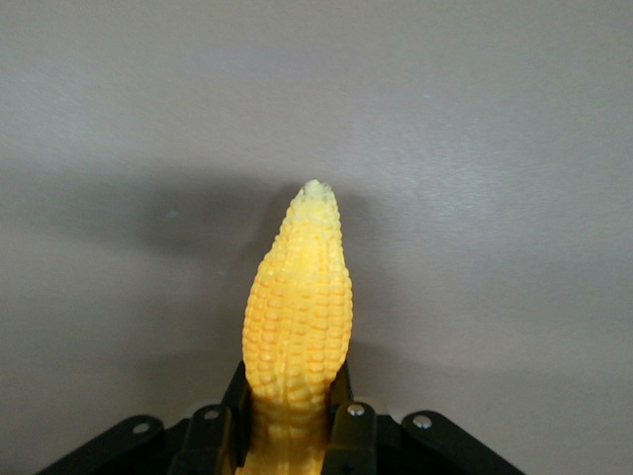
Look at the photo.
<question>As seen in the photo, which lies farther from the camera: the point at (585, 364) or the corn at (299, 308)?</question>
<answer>point at (585, 364)</answer>
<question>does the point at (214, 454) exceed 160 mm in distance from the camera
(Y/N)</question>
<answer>N</answer>
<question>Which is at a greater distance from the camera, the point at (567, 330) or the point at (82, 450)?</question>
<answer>point at (567, 330)</answer>
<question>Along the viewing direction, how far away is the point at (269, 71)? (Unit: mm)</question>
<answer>160</answer>
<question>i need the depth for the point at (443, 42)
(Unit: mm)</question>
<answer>156</answer>
